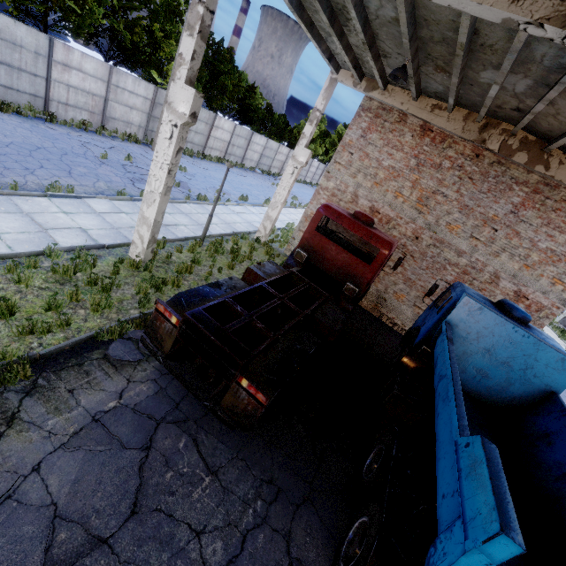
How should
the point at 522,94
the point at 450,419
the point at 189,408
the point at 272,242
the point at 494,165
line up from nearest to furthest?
the point at 450,419 → the point at 189,408 → the point at 522,94 → the point at 494,165 → the point at 272,242

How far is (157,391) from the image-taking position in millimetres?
5402

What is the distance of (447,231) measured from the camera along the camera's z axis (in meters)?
11.3

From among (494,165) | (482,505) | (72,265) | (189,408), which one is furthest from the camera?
(494,165)

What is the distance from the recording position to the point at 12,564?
3.01 metres

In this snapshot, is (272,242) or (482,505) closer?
(482,505)

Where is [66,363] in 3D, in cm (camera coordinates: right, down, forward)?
(-387, 143, 507)

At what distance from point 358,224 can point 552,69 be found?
5.24 meters

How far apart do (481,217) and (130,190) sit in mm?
14477

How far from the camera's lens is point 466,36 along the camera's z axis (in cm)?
561

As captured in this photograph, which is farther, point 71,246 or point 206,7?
point 71,246

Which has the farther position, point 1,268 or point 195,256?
point 195,256

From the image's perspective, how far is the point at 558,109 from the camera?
7.16m

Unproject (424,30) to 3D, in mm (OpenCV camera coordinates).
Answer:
(3284, -5841, 6547)

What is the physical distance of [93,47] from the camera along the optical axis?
77.7 meters

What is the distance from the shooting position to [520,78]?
265 inches

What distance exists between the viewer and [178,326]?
5215mm

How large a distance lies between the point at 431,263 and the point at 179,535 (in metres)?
11.8

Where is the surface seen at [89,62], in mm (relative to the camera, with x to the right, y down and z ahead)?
(-10632, -12140, 15570)

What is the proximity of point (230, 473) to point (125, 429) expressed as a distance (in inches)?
74.1

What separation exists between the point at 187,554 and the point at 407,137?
1356 cm

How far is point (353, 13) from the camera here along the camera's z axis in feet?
21.6

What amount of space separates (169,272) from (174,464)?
5.62m
